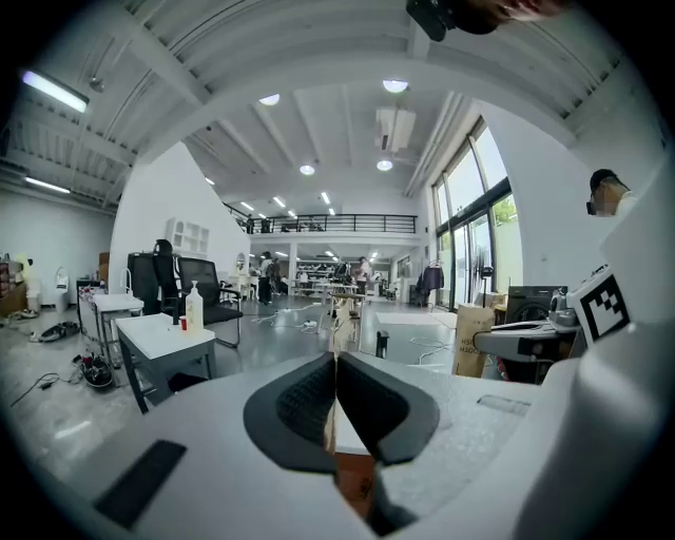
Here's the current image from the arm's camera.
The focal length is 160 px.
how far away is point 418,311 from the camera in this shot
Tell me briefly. Point 418,311 sits 4.15 metres from the camera.
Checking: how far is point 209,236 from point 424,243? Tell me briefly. Point 209,236 and point 424,243 are 6.48 metres apart.
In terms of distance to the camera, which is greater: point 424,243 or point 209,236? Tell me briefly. Depth comparison of point 424,243 and point 209,236: the farther is point 424,243.
